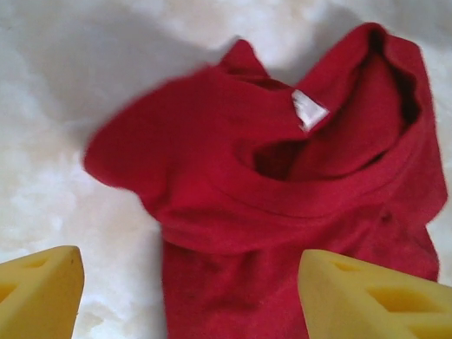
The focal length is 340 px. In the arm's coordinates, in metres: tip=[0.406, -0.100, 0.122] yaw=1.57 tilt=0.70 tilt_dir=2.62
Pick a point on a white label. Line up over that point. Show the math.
White label: pixel (309, 111)
Spot straight below the gripper: (115, 225)
Error right in the picture ≈ 0.107 m
Error up in the picture ≈ 0.068 m
Picture right, in the arm's axes = (cos(yaw), sin(yaw)) = (cos(1.57), sin(1.57)) = (0.001, 1.000)
Picture up, in the arm's axes = (-sin(yaw), cos(yaw)) = (-1.000, 0.001)
Move = error right * picture right + error up * picture up = 0.107 * (0.001, 1.000) + 0.068 * (-1.000, 0.001) = (-0.068, 0.107) m
New position = tip + move = (0.406, -0.100) + (-0.068, 0.107) = (0.338, 0.007) m
Length of the move = sqrt((-0.068)^2 + 0.107^2) = 0.127 m
Lined up before the move (within 0.02 m)? 0.127 >= 0.02, so no
